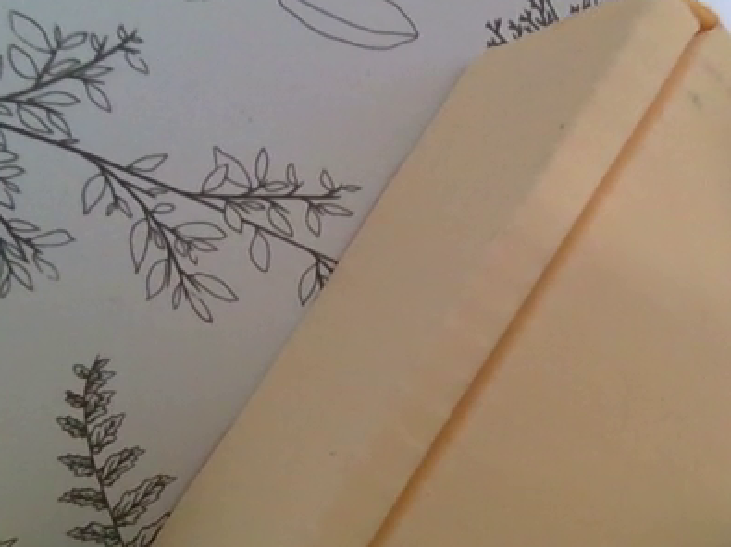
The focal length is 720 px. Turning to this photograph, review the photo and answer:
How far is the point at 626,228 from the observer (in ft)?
0.253

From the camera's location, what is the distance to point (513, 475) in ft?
0.250

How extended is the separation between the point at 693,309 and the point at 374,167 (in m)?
0.046

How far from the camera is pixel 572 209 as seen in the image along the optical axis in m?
0.075

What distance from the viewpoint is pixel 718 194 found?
0.270ft

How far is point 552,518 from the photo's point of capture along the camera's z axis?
0.079 meters

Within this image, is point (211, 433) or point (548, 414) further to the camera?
point (211, 433)

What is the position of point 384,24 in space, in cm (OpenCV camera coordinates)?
(0.3, -3.4, 10.1)

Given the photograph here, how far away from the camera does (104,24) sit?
8.9cm

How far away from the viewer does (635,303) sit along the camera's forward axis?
79 mm

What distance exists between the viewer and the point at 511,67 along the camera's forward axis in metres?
0.095

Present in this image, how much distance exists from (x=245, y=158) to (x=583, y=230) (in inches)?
1.78

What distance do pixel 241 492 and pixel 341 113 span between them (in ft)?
0.169

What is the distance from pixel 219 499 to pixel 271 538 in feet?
0.057

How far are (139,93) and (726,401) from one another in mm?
81

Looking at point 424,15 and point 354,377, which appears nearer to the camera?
point 354,377

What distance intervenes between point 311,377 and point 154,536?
0.034 metres

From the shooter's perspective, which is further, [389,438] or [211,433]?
[211,433]

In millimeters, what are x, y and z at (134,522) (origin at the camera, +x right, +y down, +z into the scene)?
(-31, 33, 96)

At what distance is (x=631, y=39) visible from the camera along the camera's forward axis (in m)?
0.076

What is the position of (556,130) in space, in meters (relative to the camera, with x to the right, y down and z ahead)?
(0.020, -0.015, 0.077)
